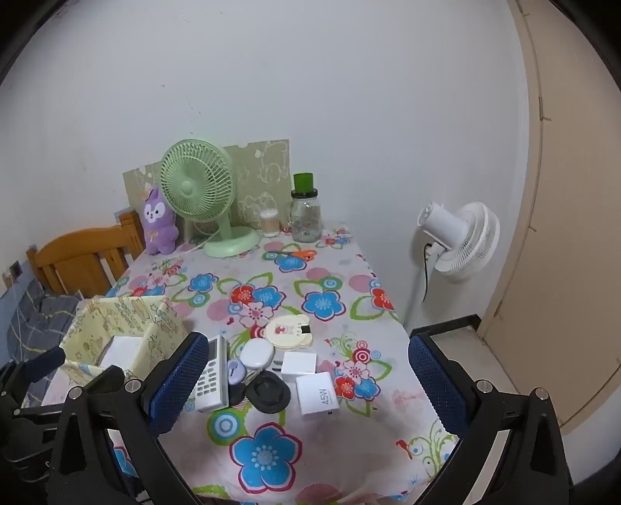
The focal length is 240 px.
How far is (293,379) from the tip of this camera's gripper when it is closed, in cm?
20.2

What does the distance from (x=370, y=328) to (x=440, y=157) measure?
685 mm

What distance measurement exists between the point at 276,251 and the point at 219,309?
0.793 feet

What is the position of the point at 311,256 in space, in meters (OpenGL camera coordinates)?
(0.008, 0.025, -0.591)

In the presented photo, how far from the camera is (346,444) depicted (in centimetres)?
21.7

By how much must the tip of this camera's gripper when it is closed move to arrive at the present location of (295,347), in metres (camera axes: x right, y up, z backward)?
(-0.022, -0.086, -0.218)

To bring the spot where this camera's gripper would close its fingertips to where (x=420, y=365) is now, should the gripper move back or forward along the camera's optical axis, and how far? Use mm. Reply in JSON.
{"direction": "back", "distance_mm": 38}

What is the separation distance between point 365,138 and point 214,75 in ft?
1.661

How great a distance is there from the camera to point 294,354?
1.026 ft

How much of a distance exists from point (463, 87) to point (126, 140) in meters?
1.194

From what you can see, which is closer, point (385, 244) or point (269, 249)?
point (269, 249)

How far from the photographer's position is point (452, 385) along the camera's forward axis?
0.064 m

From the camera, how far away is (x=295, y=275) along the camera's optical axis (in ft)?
1.713

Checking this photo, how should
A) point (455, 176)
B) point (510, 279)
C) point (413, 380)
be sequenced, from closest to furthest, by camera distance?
point (413, 380), point (455, 176), point (510, 279)

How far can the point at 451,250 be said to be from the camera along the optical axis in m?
0.667

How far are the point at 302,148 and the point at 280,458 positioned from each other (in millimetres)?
727

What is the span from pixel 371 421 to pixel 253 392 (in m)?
0.156

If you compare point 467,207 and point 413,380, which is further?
point 467,207

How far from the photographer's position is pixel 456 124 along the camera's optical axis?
62.2 centimetres

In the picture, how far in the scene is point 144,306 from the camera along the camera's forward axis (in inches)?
12.70

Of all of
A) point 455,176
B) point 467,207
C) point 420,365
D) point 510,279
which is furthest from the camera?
point 510,279

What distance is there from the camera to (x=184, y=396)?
7.5 cm

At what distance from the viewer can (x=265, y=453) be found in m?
0.211

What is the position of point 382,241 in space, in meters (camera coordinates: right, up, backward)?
(0.272, 0.092, -0.845)

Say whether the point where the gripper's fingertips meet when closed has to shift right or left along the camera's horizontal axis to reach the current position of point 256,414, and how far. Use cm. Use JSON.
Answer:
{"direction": "left", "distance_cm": 6.7}

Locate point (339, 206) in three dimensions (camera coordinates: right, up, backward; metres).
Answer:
(0.101, 0.196, -0.763)
